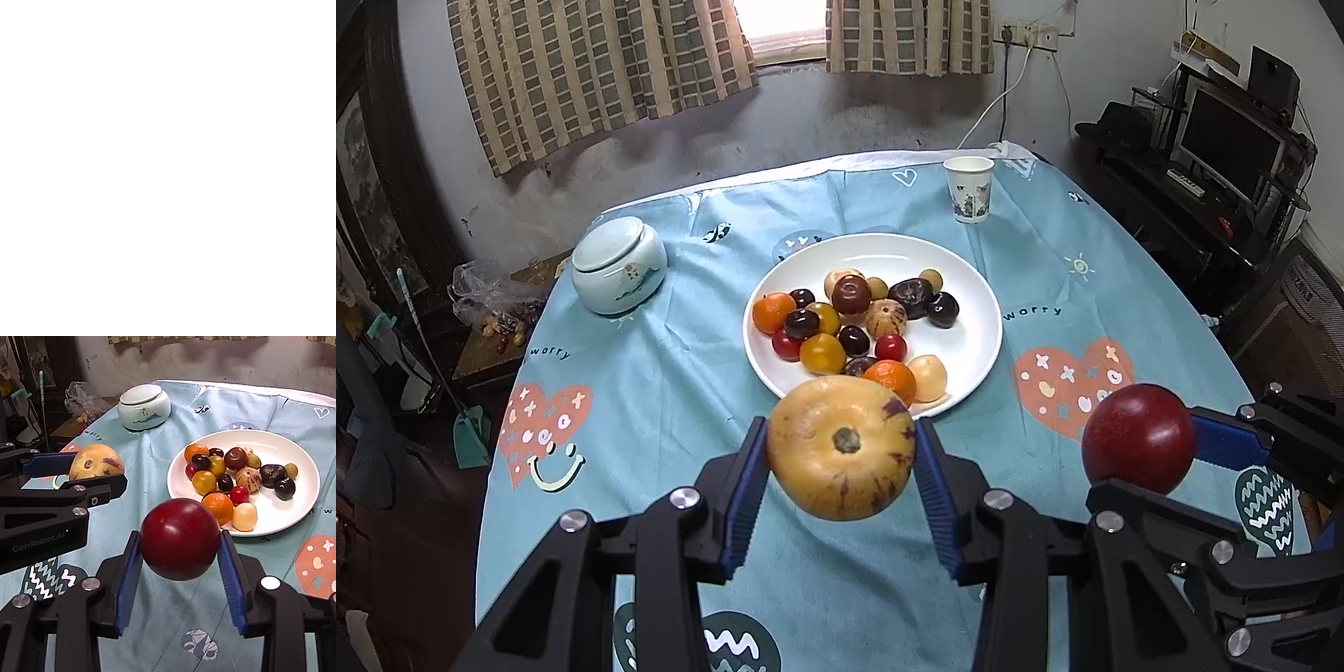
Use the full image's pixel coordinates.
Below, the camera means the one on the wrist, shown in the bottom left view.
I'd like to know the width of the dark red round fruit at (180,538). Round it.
4cm
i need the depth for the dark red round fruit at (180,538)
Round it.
10cm
